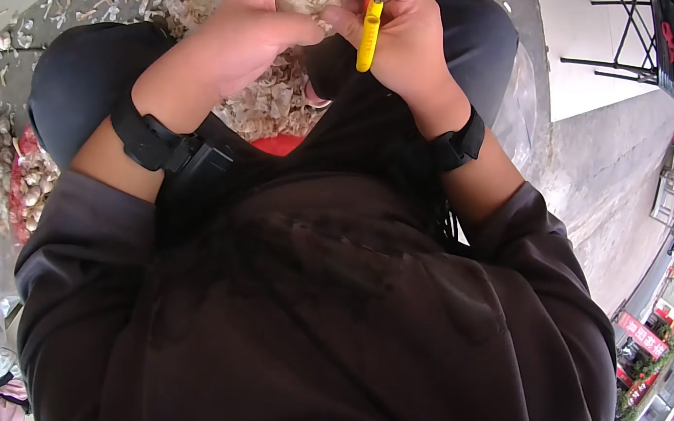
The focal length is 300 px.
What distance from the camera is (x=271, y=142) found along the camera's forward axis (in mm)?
676

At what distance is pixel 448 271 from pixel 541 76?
1.120m

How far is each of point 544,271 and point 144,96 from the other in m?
0.341

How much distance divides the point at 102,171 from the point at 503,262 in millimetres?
359

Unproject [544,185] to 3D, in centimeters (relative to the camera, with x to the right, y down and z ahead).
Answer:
(91.7, -8.7, 109.6)

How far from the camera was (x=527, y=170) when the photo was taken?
1012mm

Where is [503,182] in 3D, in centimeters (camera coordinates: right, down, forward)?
(16.6, -2.4, 26.6)

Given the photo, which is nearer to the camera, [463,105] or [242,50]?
[242,50]

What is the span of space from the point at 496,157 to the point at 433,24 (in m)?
0.145

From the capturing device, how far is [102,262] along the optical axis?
0.590 ft

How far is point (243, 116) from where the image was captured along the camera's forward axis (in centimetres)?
62.8

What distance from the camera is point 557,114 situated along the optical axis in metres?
0.954

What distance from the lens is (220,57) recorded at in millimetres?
168

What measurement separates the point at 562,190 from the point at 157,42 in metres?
1.610

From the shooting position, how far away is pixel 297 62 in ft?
2.035

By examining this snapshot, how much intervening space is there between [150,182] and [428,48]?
0.810ft

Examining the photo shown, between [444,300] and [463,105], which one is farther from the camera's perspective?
[463,105]

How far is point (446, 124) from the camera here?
0.246m

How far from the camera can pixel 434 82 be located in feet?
0.725

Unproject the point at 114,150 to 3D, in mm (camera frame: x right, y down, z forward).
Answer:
(-161, -39, 170)
